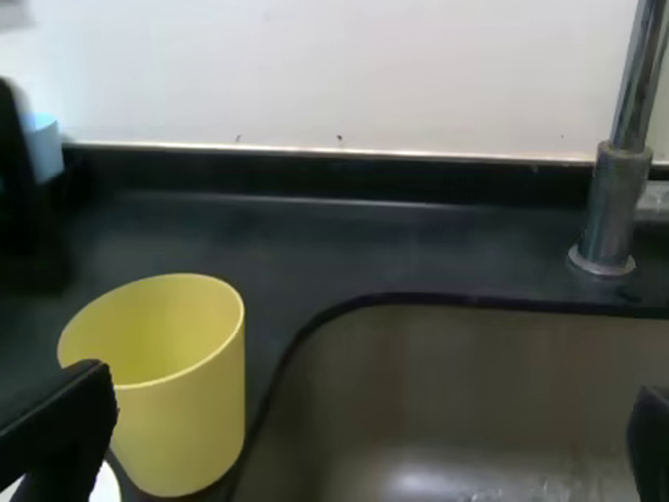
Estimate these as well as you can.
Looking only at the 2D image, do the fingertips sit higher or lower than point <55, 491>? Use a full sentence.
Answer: In the 2D image, the fingertips appear higher than point <55, 491>.
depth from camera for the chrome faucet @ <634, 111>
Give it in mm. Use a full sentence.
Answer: Looking through the camera, the chrome faucet @ <634, 111> is about 357 mm away.
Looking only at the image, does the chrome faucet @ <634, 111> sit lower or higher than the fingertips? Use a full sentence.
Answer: The chrome faucet @ <634, 111> is higher in the image.
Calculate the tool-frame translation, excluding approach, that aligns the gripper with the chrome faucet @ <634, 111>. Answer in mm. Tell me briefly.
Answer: Move 172 mm to the right and 31 mm down.
